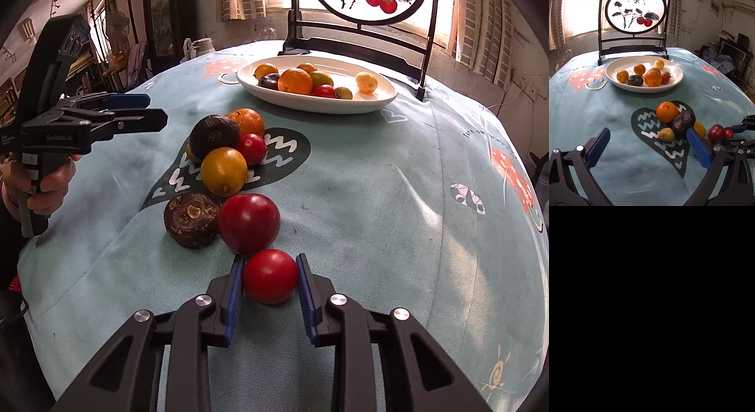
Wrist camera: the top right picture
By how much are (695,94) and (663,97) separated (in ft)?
0.354

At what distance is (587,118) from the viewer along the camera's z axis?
0.171 m

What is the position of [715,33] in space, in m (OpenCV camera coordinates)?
(1.065, -1.124, 1.024)

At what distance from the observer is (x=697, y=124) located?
16.0 cm

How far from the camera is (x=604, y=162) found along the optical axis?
0.122 meters

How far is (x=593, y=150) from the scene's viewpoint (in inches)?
2.60

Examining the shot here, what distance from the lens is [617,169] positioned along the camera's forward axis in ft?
0.388

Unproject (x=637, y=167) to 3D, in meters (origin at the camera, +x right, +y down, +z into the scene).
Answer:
(-0.022, 0.100, 0.126)

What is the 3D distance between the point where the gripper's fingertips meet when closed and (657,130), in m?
0.056

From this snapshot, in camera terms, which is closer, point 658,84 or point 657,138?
point 657,138

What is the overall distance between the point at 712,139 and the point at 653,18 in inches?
20.93

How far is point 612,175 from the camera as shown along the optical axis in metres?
0.109

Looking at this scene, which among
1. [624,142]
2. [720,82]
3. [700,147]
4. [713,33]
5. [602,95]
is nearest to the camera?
[700,147]

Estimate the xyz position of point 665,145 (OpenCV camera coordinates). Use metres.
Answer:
(0.023, 0.076, 0.160)

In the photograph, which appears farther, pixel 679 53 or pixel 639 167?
pixel 679 53

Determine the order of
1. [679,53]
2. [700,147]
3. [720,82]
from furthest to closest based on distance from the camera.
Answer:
[679,53]
[720,82]
[700,147]

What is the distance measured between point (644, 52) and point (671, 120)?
19.43 inches

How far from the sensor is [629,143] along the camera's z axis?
6.10 inches

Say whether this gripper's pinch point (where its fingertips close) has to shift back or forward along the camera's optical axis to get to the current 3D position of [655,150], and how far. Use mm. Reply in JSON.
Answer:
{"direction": "forward", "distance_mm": 21}

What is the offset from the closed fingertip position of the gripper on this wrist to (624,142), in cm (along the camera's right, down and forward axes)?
(-4.1, 3.7, 2.3)

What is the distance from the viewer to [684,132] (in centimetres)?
14.2

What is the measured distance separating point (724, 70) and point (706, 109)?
0.929 m

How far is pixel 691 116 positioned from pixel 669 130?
43 mm

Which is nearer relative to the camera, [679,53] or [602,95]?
[602,95]

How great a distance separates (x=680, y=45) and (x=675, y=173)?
4.400 ft

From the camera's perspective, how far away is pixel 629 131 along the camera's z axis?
0.173m

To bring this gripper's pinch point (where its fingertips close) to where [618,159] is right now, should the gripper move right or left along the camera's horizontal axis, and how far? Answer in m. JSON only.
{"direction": "left", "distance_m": 0.048}
